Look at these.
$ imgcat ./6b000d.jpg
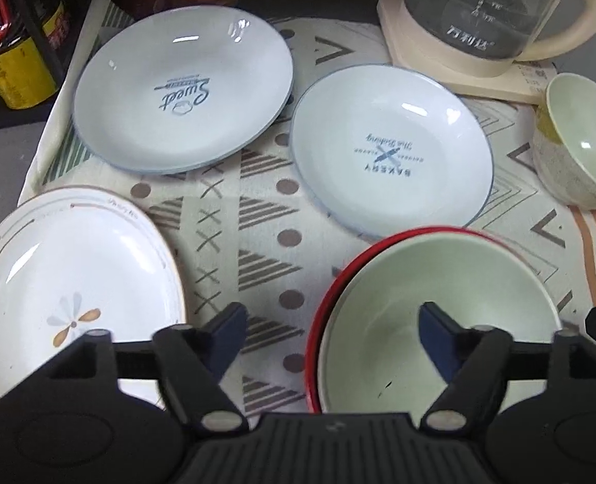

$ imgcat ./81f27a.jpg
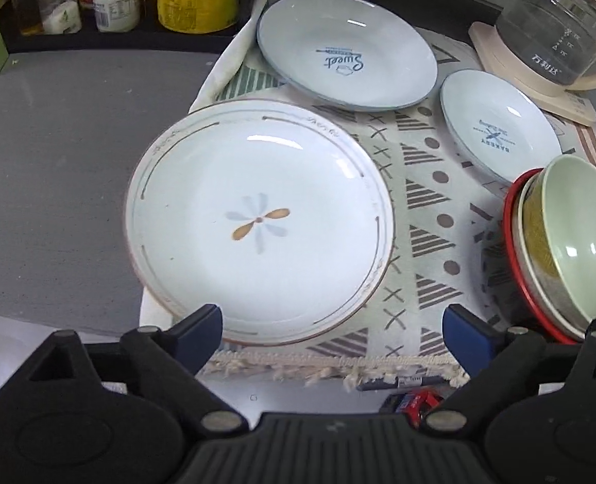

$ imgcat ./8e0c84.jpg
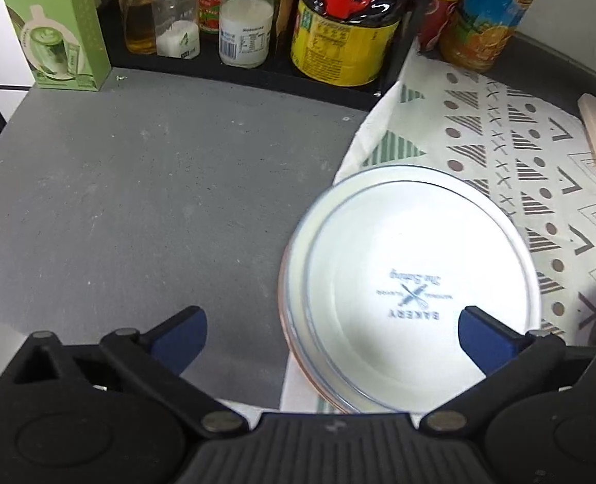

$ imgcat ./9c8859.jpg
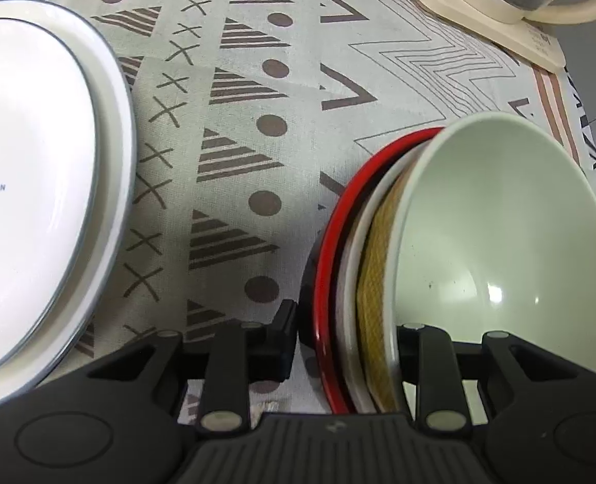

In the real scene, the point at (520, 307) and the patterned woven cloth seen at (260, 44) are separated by 0.222 meters, point to point.
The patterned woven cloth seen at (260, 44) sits 0.224 meters from the camera.
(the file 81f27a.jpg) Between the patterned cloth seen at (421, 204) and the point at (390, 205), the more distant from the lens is the patterned cloth seen at (421, 204).
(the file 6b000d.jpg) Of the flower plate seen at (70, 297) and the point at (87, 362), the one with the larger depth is the flower plate seen at (70, 297).
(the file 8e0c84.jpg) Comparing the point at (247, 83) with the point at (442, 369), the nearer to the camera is the point at (442, 369).
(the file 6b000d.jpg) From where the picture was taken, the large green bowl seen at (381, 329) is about 0.221 meters away.
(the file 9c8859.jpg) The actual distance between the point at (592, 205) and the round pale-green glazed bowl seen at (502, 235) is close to 0.051 meters.
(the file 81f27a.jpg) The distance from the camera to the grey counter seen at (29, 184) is 0.280 meters.
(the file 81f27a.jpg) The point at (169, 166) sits 0.283 meters from the camera.
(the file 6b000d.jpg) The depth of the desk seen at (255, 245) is 0.284 meters.
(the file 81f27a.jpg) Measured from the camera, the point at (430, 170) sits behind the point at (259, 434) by 0.291 meters.
